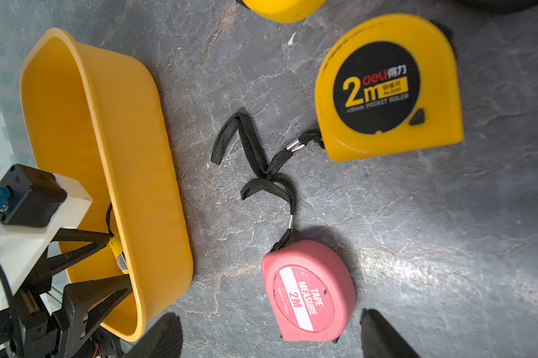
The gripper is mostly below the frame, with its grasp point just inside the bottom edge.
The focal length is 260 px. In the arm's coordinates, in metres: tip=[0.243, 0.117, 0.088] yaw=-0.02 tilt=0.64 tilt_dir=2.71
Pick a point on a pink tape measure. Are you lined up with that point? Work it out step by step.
Pink tape measure: at (308, 281)
Spot straight below the gripper: (344, 247)
Error right in the picture ≈ -0.015 m
Error up in the picture ≈ -0.017 m
Picture right, in the arm's axes = (cos(yaw), sin(yaw)) = (cos(-0.02), sin(-0.02)) = (1.000, -0.020)
Picture up, in the arm's axes = (-sin(yaw), cos(yaw)) = (0.020, 1.000)
Move = error right × picture right + error up × picture up = -0.015 × (1.000, -0.020) + (-0.017) × (0.020, 1.000) = (-0.015, -0.017) m
Goal = tip + move = (0.243, 0.117) + (-0.015, -0.017) = (0.228, 0.100) m
Length of the move = √((-0.015)² + (-0.017)²) = 0.023 m
Lined up (within 0.02 m)? 0.023 ≥ 0.02, so no
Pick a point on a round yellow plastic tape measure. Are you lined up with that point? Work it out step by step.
Round yellow plastic tape measure: at (386, 93)
Spot straight below the gripper: (344, 247)
Error right in the picture ≈ 0.022 m
Error up in the picture ≈ 0.083 m
Picture right, in the arm's axes = (cos(yaw), sin(yaw)) = (cos(-0.02), sin(-0.02)) = (1.000, -0.020)
Picture up, in the arm's axes = (-sin(yaw), cos(yaw)) = (0.020, 1.000)
Move = error right × picture right + error up × picture up = 0.022 × (1.000, -0.020) + 0.083 × (0.020, 1.000) = (0.024, 0.083) m
Goal = tip + move = (0.243, 0.117) + (0.024, 0.083) = (0.267, 0.200) m
Length of the move = √(0.024² + 0.083²) = 0.086 m
Lined up (within 0.02 m)? 0.086 ≥ 0.02, so no
